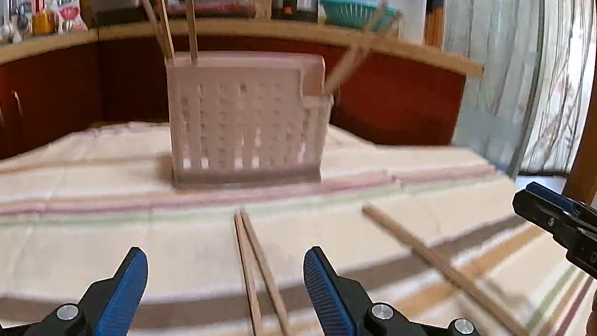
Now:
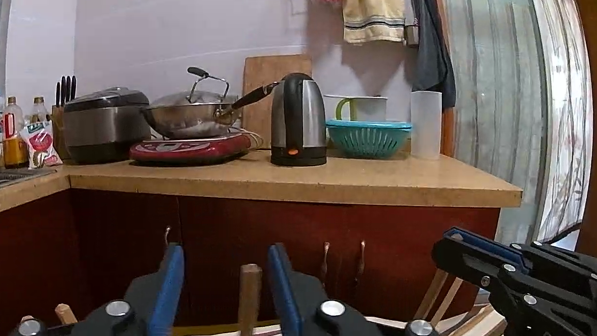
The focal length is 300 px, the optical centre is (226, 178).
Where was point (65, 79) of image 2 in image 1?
out of view
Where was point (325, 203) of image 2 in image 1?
[309, 42]
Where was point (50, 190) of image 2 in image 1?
[80, 40]
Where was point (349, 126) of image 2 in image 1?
[340, 3]
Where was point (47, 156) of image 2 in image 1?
[75, 24]
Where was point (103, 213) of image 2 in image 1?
[126, 58]
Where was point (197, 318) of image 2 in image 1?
hidden
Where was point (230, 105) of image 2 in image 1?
out of view
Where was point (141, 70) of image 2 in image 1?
out of view
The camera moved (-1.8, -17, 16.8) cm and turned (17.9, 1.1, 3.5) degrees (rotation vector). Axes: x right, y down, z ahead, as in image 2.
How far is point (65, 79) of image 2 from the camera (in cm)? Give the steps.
Same point in image 1: out of view, so can't triangulate
Depth ≈ 102.0 cm
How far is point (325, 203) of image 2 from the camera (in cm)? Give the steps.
Same point in image 1: (309, 42)
Lens distortion: too large to triangulate
Depth ≈ 55.3 cm
